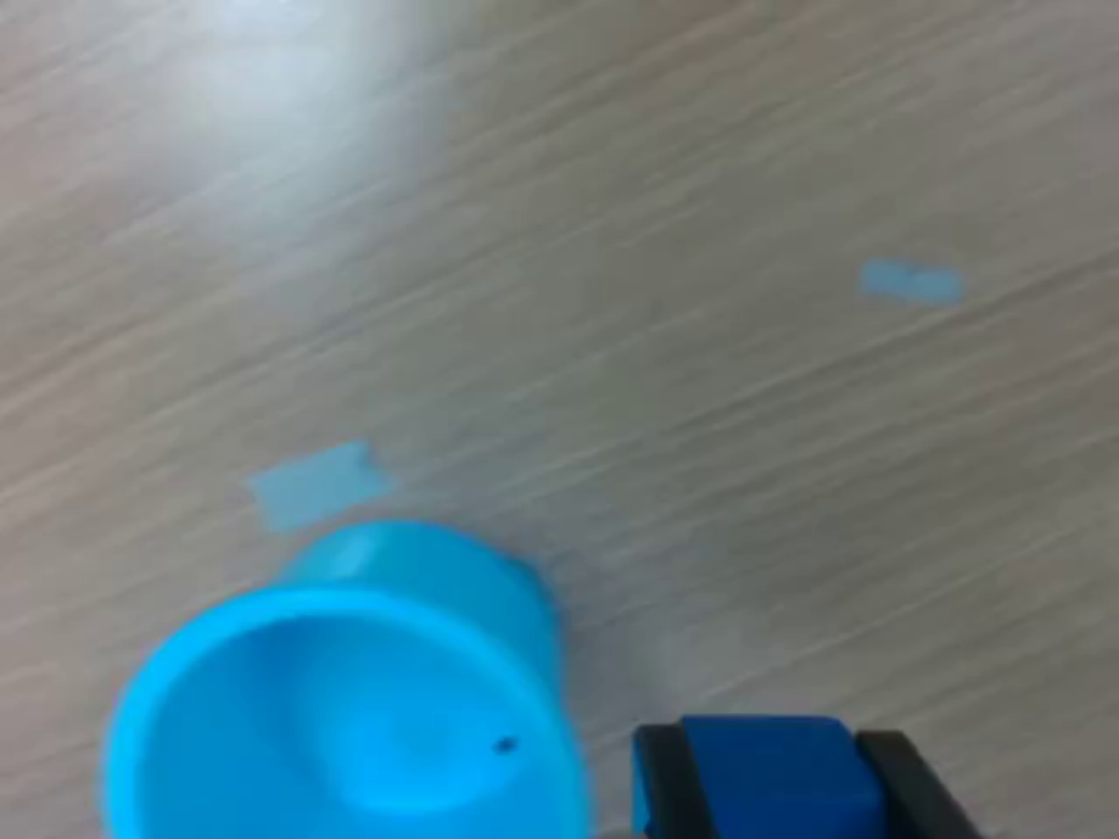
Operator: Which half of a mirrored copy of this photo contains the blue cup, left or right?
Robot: Right
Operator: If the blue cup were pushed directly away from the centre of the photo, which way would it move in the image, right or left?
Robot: Left
